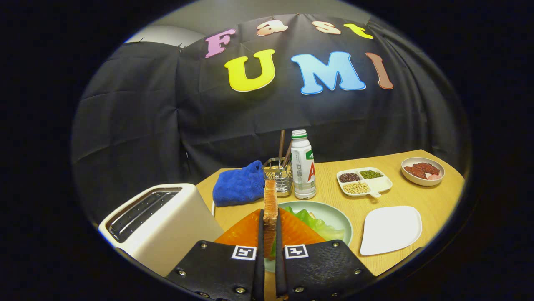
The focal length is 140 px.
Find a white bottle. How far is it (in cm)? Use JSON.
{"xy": [303, 165], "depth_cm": 33.6}
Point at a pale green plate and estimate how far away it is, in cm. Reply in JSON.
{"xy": [333, 215], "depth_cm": 23.9}
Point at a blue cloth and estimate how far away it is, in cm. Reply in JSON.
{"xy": [239, 184], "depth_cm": 40.6}
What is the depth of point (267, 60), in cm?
60.6
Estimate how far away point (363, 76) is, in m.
0.495
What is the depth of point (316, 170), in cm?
54.1
